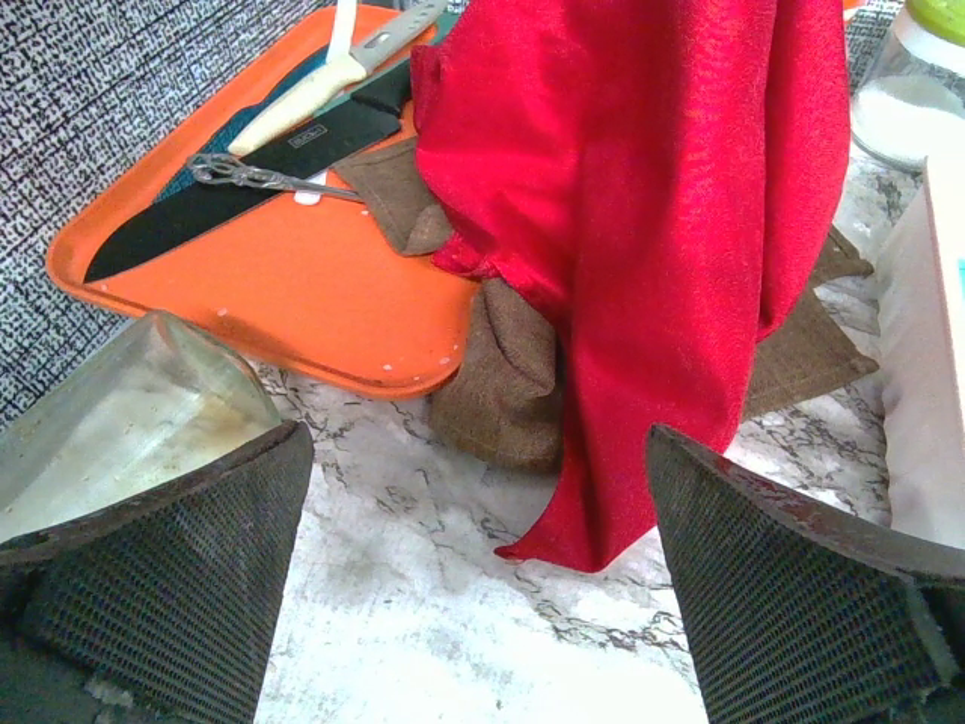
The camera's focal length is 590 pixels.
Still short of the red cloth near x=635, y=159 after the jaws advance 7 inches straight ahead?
Nope.
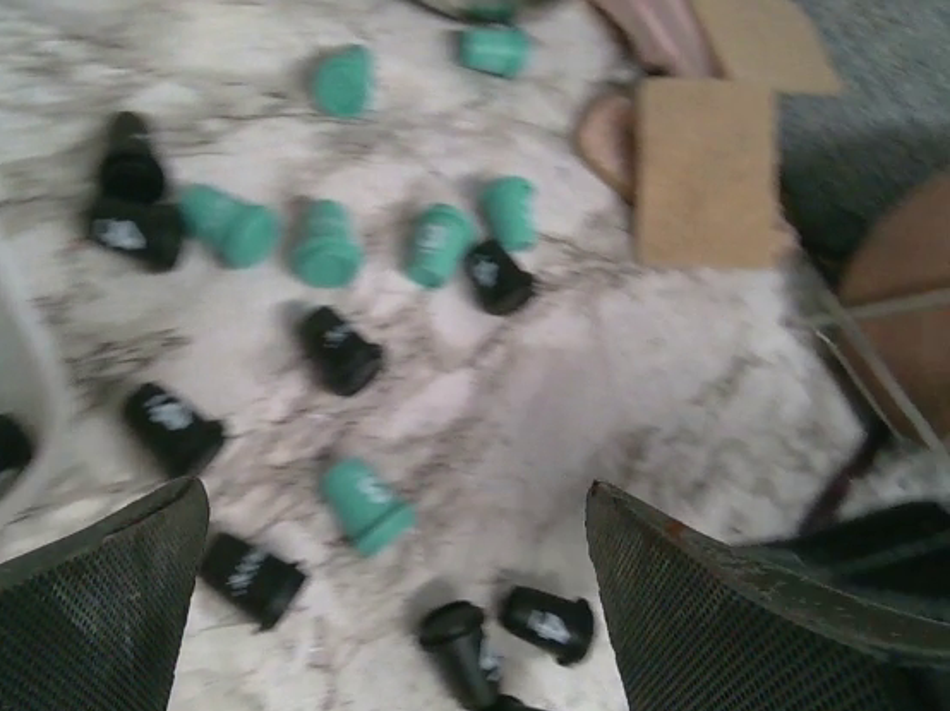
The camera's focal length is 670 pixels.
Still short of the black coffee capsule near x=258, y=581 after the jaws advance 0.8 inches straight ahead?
Yep.
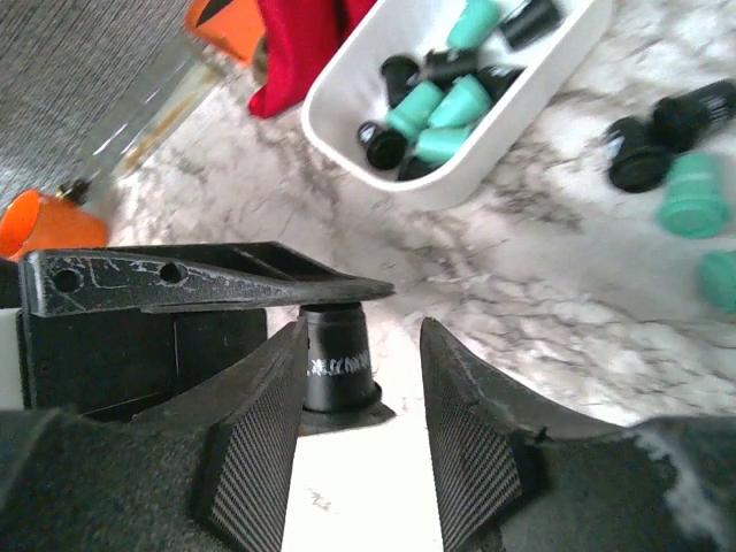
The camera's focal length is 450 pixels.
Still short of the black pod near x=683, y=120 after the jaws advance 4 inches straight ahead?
Yep.
